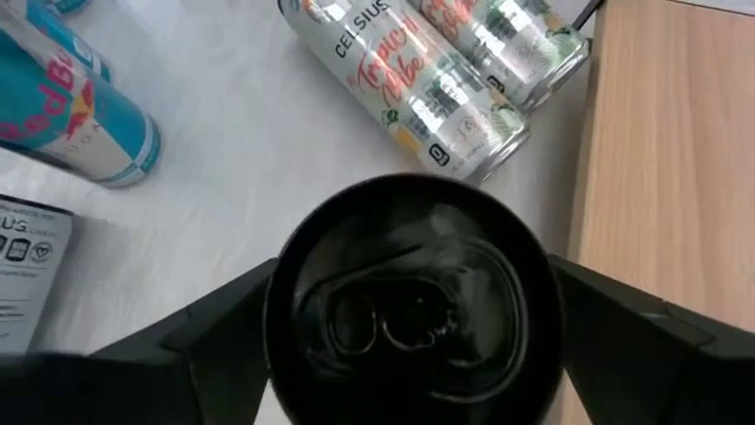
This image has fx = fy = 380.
* **in-plane offset from the gripper axis to the can at column 420, row 89 (meters):** right 0.011, up 0.046
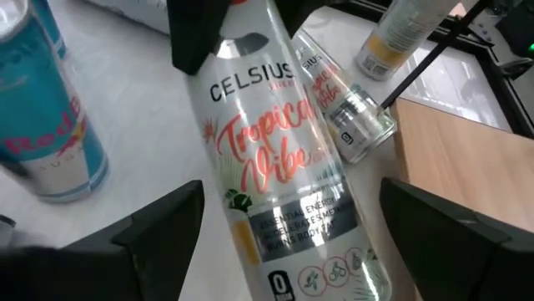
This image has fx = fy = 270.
* **in-plane offset from the gripper axis to the blue-tab can at column 52, row 155 (meters):** left 0.125, up 0.002
